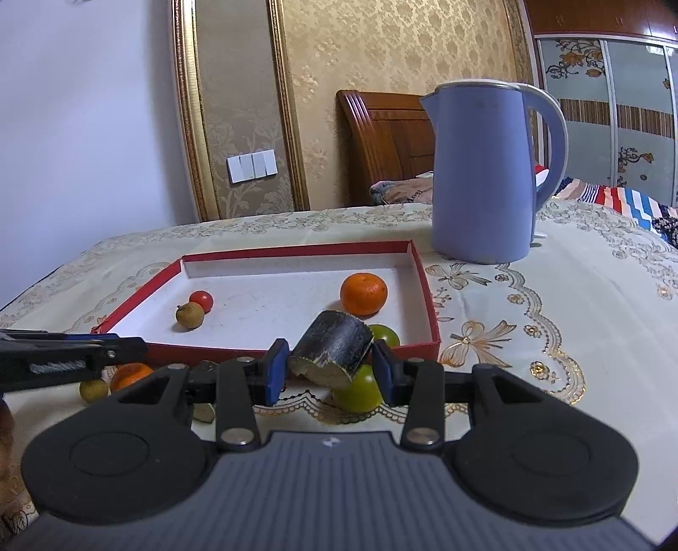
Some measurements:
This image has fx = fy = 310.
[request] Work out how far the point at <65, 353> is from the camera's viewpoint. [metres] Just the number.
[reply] 0.115
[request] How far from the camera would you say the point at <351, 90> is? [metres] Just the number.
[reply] 1.186
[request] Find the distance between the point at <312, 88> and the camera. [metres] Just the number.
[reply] 1.129
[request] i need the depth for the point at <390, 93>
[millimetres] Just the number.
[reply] 1345
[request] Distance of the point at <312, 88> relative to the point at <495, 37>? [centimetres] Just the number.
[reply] 187.0
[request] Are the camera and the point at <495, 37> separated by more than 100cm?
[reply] yes
